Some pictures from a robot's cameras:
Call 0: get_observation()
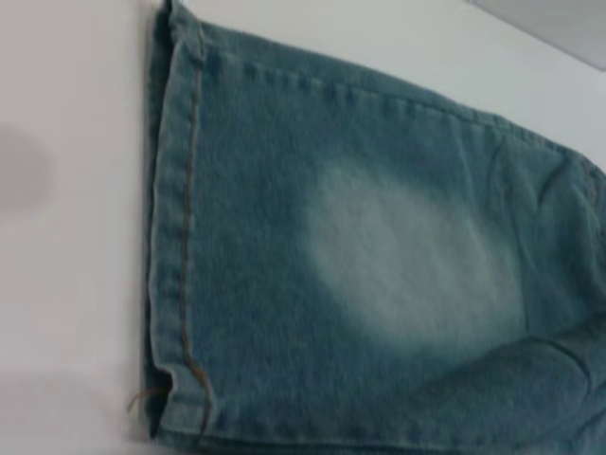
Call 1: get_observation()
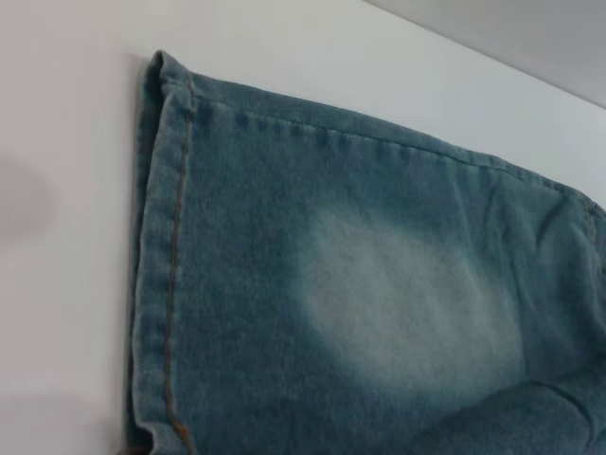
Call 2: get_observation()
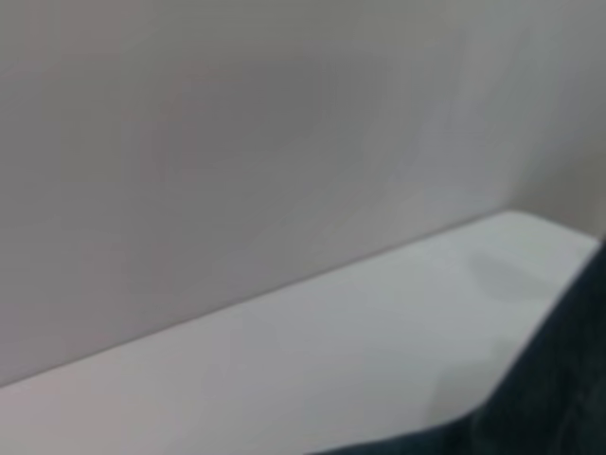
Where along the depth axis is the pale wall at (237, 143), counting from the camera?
roughly 34.9 cm
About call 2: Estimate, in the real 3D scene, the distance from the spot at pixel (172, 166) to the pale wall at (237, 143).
roughly 4.5 cm
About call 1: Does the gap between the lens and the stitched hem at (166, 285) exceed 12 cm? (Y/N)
Y
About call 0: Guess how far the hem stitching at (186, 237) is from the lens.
roughly 23.7 cm
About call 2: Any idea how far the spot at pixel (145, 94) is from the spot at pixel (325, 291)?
roughly 22.1 cm
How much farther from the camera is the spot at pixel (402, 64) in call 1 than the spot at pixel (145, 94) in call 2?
11.9 cm
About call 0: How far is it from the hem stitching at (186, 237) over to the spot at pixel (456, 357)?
roughly 16.8 cm
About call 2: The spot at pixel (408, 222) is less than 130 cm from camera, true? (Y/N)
Y
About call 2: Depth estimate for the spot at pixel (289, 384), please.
roughly 34.8 cm
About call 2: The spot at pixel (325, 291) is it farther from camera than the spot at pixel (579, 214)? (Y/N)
N
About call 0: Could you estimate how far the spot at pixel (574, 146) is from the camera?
roughly 50.6 cm
